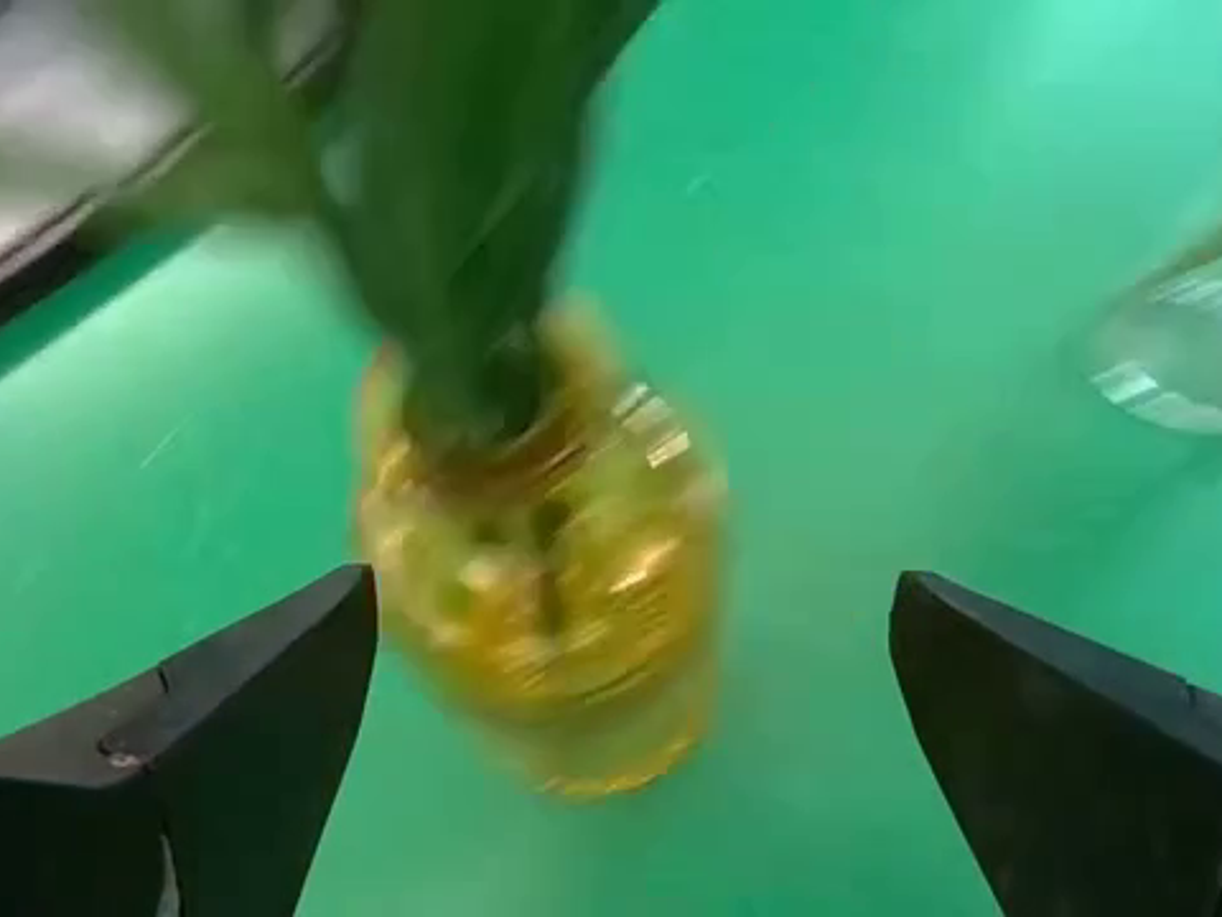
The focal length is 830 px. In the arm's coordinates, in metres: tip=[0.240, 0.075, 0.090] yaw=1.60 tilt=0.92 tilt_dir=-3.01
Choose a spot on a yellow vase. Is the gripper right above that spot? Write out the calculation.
Yellow vase: pixel (538, 574)
Spot straight below the gripper: (619, 683)
Error right in the picture ≈ -0.011 m
Error up in the picture ≈ 0.012 m
Picture right, in the arm's axes = (cos(yaw), sin(yaw)) = (cos(1.60), sin(1.60)) = (-0.029, 1.000)
Picture up, in the arm's axes = (-sin(yaw), cos(yaw)) = (-1.000, -0.029)
Move = error right × picture right + error up × picture up = -0.011 × (-0.029, 1.000) + 0.012 × (-1.000, -0.029) = (-0.012, -0.011) m
New position = tip + move = (0.240, 0.075) + (-0.012, -0.011) = (0.228, 0.064) m
Distance to move = √((-0.012)² + (-0.011)²) = 0.016 m
Lined up (within 0.02 m)? 0.016 < 0.02, so yes
